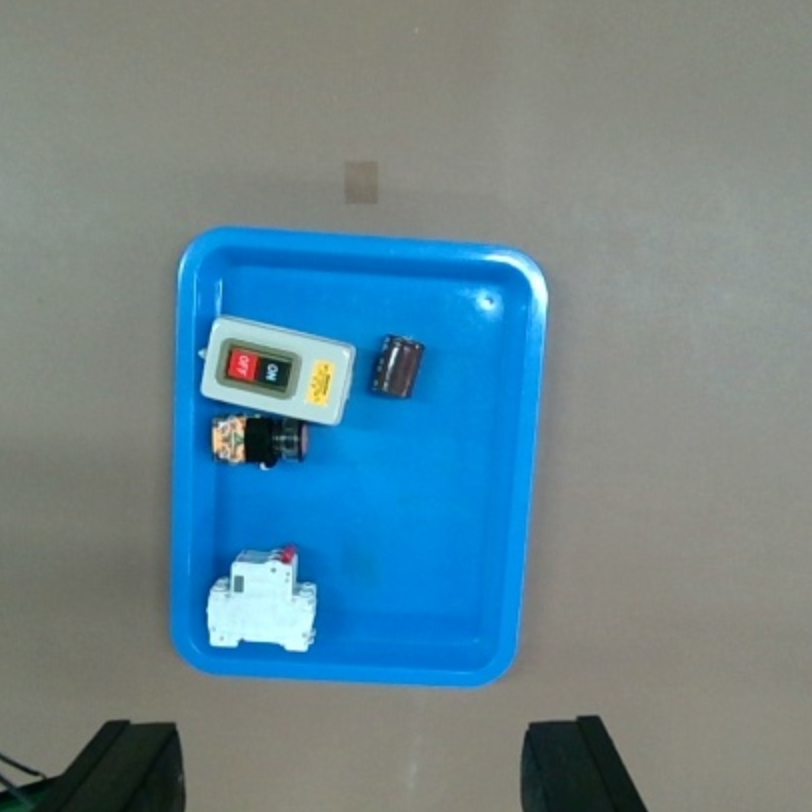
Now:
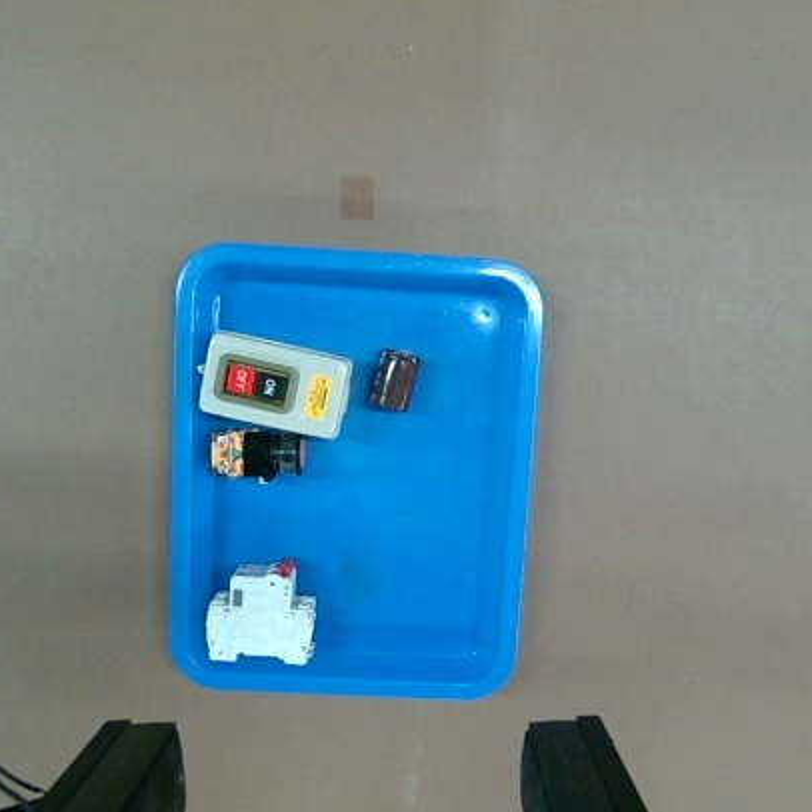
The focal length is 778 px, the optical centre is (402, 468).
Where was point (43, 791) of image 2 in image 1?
[42, 775]
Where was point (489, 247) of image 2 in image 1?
[493, 232]
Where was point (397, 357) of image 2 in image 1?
[400, 343]
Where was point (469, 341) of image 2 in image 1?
[472, 327]
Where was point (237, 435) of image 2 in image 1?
[238, 420]
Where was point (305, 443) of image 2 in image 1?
[307, 428]
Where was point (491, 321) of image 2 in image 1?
[495, 307]
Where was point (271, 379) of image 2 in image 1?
[273, 364]
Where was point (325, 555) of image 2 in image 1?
[326, 541]
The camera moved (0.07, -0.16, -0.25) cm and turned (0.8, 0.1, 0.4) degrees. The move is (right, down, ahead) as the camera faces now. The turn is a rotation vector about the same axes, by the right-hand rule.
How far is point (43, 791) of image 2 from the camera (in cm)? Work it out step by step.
Match in image 1: (42, 775)
Lens distortion: small
Without the rotation = (42, 775) rotated by (-0.8, -0.1, -0.4) degrees = (41, 790)
Parallax in x = 41 - 43 = -2 px, too small to triangulate
Depth by eye: about 63.2 cm
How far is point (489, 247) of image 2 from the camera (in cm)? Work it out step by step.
Match in image 1: (493, 232)
Lens distortion: small
Without the rotation = (493, 232) rotated by (-0.8, -0.1, -0.4) degrees = (490, 243)
Parallax in y = 243 - 247 = -4 px, too small to triangulate
Depth by eye: about 57.7 cm
